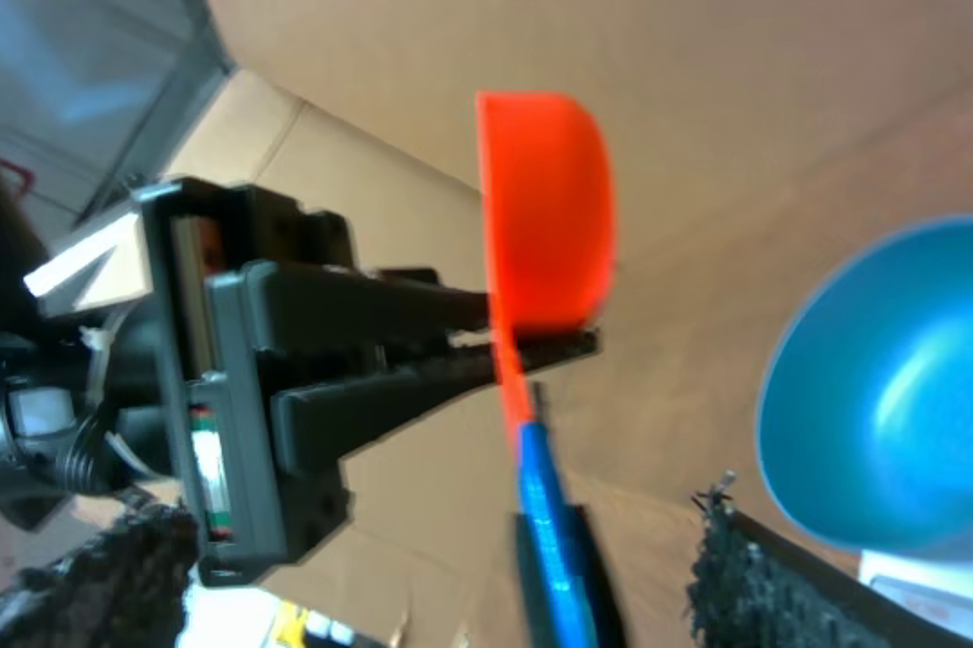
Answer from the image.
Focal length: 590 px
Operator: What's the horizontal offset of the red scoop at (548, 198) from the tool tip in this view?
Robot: About 2 centimetres to the right.
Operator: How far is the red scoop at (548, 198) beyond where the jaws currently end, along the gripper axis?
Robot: 5 centimetres in the pointing direction.
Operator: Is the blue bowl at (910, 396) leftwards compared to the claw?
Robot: no
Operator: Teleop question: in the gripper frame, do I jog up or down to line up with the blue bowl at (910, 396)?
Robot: Go down.
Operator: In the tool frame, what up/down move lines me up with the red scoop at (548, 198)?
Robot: Move 4 centimetres up.
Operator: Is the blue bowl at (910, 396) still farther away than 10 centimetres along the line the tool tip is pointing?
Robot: yes
